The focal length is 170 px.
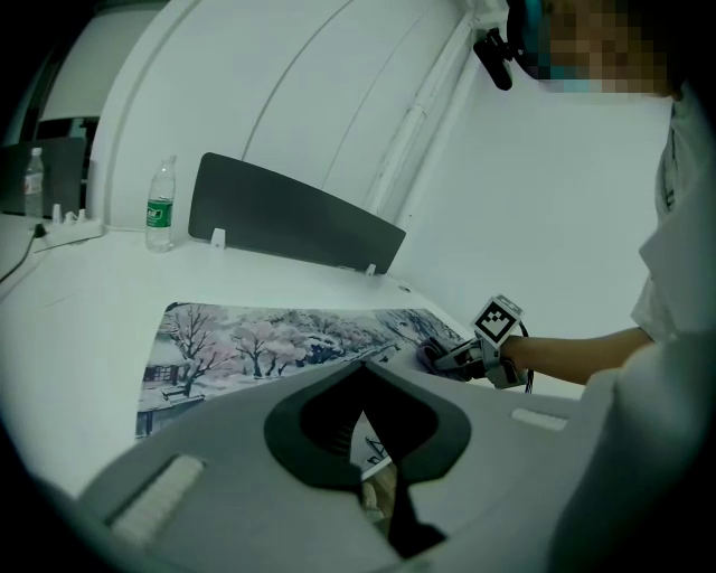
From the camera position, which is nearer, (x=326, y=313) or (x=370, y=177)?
(x=326, y=313)

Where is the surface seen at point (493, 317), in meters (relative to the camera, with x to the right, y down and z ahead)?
(0.225, 0.060, 0.238)

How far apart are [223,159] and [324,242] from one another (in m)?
0.405

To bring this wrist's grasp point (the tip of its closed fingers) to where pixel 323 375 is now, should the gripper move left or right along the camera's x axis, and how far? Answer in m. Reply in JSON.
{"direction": "left", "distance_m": 0.028}

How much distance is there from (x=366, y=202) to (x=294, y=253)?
0.390 metres

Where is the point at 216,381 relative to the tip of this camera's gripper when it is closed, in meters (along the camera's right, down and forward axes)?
(-0.179, 0.065, 0.037)

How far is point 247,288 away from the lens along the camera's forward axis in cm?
32.9

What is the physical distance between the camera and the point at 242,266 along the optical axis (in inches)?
15.27

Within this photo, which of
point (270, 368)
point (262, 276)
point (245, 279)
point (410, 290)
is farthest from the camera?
point (410, 290)

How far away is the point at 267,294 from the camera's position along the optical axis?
342mm

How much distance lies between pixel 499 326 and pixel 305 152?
735 millimetres

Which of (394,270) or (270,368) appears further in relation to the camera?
(394,270)

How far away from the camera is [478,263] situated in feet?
2.307

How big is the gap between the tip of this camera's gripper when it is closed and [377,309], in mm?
399

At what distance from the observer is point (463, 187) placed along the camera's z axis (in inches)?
29.32

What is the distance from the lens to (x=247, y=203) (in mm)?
398

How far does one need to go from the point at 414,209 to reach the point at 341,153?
1.397 ft

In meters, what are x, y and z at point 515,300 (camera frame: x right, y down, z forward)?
(0.674, 0.082, 0.582)

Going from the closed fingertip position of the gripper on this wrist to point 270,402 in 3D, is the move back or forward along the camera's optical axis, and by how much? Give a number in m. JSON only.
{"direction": "back", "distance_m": 0.055}

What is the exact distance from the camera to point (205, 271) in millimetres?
300

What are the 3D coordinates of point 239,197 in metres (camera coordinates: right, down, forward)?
(-0.332, -0.233, 0.378)

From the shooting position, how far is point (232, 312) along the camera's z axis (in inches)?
9.86

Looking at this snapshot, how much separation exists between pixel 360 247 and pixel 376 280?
0.177 metres

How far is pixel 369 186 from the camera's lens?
0.696m

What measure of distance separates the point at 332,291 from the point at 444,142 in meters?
0.927

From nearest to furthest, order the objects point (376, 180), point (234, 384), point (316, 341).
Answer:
point (234, 384) < point (316, 341) < point (376, 180)
